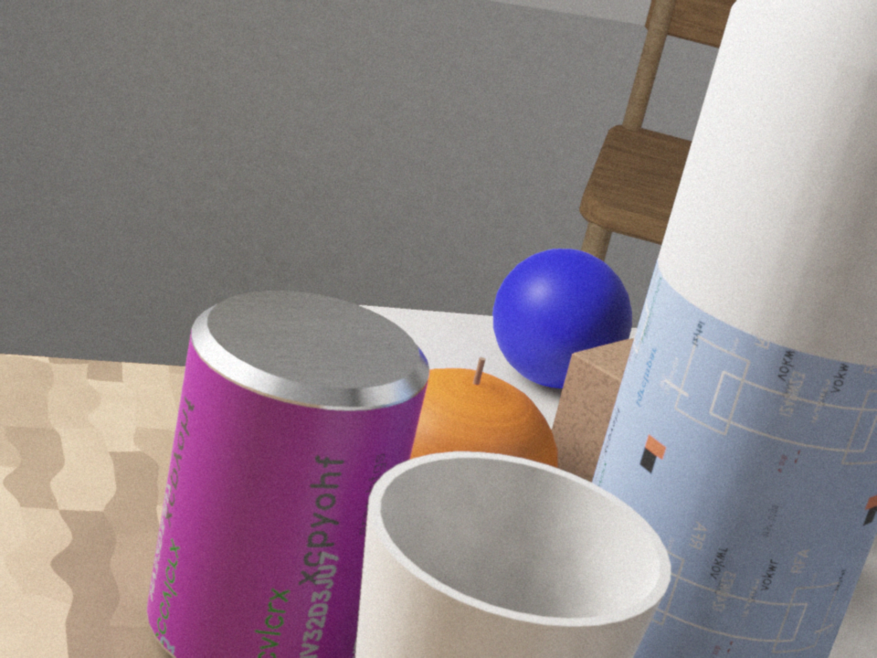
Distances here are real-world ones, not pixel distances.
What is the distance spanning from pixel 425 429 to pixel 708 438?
129 millimetres

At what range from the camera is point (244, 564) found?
449 mm

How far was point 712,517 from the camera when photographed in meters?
0.43

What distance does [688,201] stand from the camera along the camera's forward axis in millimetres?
427

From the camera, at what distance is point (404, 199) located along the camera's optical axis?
3076mm

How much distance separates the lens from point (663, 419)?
43.5cm

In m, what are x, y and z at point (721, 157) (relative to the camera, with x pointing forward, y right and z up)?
(0.411, 0.078, 0.047)

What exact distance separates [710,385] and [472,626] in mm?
108

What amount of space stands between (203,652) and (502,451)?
0.415 ft

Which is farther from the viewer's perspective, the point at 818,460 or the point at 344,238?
the point at 344,238

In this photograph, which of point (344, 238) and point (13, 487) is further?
point (344, 238)

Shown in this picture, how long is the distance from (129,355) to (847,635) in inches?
68.01

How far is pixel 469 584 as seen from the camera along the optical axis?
43.8 centimetres

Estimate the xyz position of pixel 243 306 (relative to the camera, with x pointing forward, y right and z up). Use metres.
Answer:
(0.467, -0.061, 0.007)

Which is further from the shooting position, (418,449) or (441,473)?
(418,449)

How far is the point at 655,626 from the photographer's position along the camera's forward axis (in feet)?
1.48

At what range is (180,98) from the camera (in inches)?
133.07

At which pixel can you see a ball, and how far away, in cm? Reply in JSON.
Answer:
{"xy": [558, 313], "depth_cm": 68.5}
